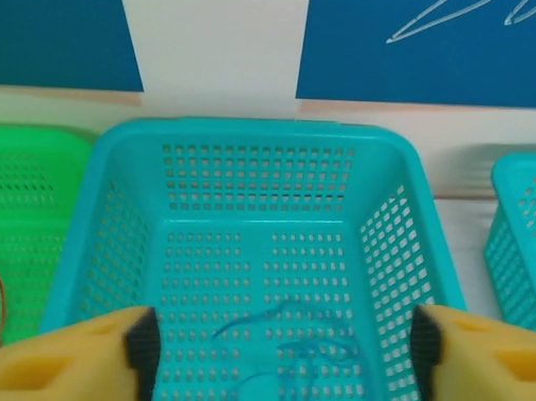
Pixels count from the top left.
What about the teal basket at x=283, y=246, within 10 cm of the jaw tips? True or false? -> False
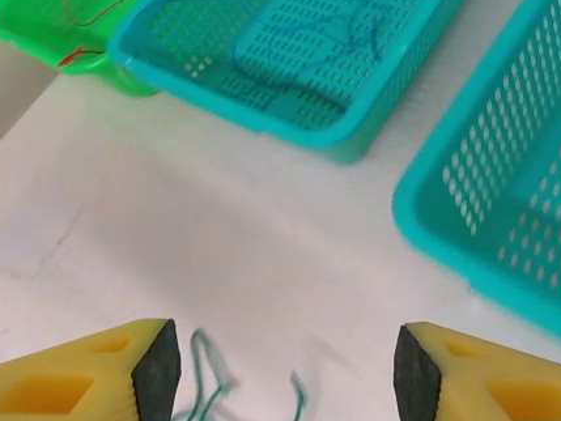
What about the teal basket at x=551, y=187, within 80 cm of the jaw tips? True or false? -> True
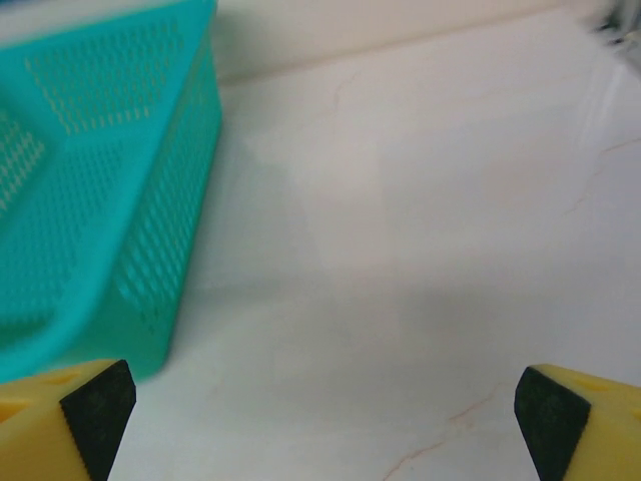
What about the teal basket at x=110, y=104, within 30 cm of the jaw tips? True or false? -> False
